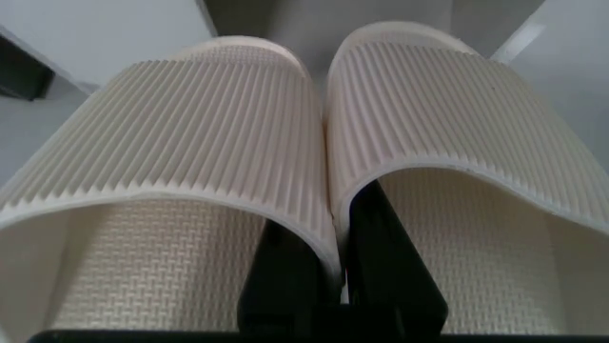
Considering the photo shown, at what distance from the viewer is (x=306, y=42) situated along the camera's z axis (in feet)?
1.58

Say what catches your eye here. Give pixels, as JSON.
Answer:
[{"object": "ribbed straps", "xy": [220, 124]}]
